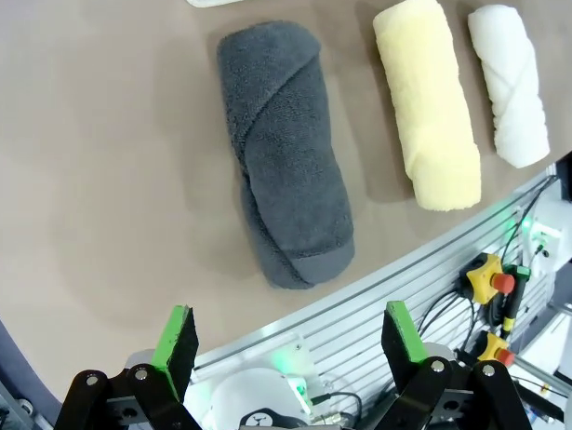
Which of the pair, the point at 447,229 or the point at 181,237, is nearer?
the point at 181,237

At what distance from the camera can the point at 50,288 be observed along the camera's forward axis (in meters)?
0.26

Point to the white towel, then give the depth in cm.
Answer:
[509, 83], 33.2 cm

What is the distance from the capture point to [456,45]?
35.7 centimetres

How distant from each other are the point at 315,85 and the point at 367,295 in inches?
16.17

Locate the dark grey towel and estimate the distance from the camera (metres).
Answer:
[286,167], 0.242 metres

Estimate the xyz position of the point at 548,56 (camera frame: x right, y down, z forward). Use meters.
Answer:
(0.484, -0.294, 0.434)

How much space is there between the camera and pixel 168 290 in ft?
0.98

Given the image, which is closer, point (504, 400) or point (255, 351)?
point (504, 400)

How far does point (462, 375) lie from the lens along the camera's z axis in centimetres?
9.2

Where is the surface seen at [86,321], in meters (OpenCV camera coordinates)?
(-0.193, 0.103, 0.276)

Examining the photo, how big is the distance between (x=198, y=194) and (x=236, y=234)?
0.167 feet

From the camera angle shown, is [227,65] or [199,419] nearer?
[227,65]

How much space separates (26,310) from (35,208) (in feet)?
0.34

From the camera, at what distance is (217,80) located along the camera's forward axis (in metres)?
0.28

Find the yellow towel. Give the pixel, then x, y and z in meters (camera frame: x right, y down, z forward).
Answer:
(427, 101), at (0.133, -0.107, 0.288)

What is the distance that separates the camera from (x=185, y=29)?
0.26 metres

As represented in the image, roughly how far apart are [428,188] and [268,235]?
0.17m

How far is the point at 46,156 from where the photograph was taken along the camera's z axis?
0.790 ft

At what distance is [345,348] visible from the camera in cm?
56.3
